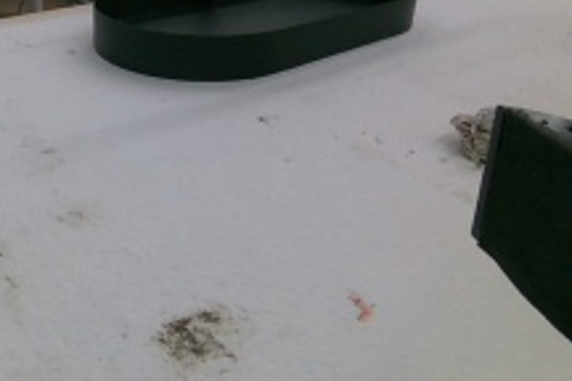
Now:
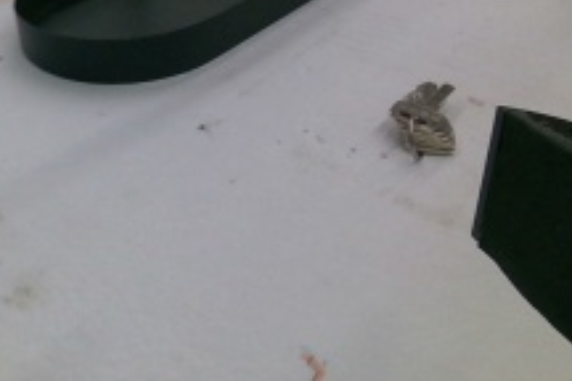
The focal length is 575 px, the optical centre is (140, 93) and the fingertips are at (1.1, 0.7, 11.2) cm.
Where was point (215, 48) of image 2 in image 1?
[279, 64]
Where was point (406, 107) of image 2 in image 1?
[468, 118]
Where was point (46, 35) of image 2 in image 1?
[123, 29]
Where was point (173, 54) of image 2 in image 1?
[240, 60]
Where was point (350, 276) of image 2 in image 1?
[403, 244]
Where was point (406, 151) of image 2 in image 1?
[467, 158]
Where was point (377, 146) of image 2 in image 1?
[437, 152]
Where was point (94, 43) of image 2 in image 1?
[166, 38]
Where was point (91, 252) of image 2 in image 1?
[144, 195]
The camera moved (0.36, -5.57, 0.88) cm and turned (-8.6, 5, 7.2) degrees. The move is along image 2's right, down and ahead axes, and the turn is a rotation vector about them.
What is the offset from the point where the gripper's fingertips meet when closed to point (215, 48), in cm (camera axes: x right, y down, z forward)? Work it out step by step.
In image 1: (279, 64)
Lens distortion: small
Without the rotation = (279, 64) rotated by (8.6, -5, -7.2) degrees = (219, -37)
Shift in y = -37 − 48 = -85 px
Pixels from centre = -37 − 93 = -130 px
Depth = (focal length × move down − pixels from centre × move ahead) ÷ shift = (575 × (-5.57) − (-130) × 0.88) ÷ (-85) = (-3202.75 − (-114.4)) ÷ (-85) = -3088.35 ÷ (-85) = 36.3 cm
Right of the camera = (x − centre x) × depth ÷ focal length = (215 − 140) × 36.3 ÷ 575 = 4.7 cm
Down from the camera = (y − centre y) × depth ÷ focal length = (48 − 93) × 36.3 ÷ 575 = -2.8 cm
From the fingertips = (right, down, depth) − fingertips = (4.7, -2.8, 36.3) − (1.1, 0.7, 11.2) = (3.6, -3.5, 25.1) cm
Between the fingers? no
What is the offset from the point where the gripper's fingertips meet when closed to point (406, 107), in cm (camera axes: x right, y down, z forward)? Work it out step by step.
In image 1: (468, 118)
Lens distortion: small
Without the rotation = (468, 118) rotated by (8.6, -5, -7.2) degrees = (403, -5)
Shift in y = -5 − 107 = -112 px
Pixels from centre = -5 − 93 = -98 px
Depth = (focal length × move down − pixels from centre × move ahead) ÷ shift = (575 × (-5.57) − (-98) × 0.88) ÷ (-112) = (-3202.75 − (-86.24)) ÷ (-112) = -3116.51 ÷ (-112) = 27.8 cm
Right of the camera = (x − centre x) × depth ÷ focal length = (406 − 140) × 27.8 ÷ 575 = 12.9 cm
Down from the camera = (y − centre y) × depth ÷ focal length = (107 − 93) × 27.8 ÷ 575 = 0.7 cm
From the fingertips = (right, down, depth) − fingertips = (12.9, 0.7, 27.8) − (1.1, 0.7, 11.2) = (11.8, 0.0, 16.6) cm
Between the fingers? no
